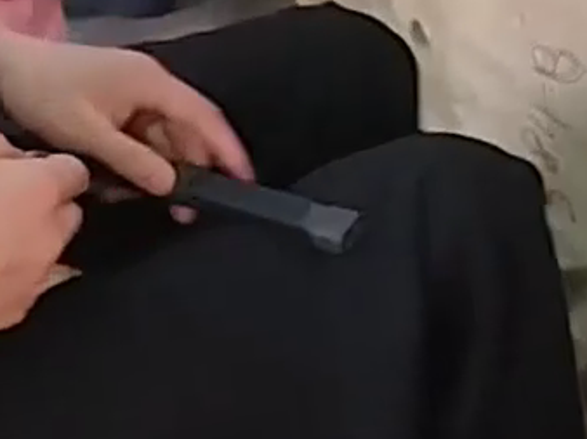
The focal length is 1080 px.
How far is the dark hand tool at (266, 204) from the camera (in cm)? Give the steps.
Edge pixels: (175, 184), (352, 234)
Physical size across the view ≈ 8.6 cm
Apparent size = √((352 - 175)² + (234 - 184)²) = 184 px
Distance = focal length × physical size / apparent size = 1080 × 8.6 / 184 = 50.5 cm
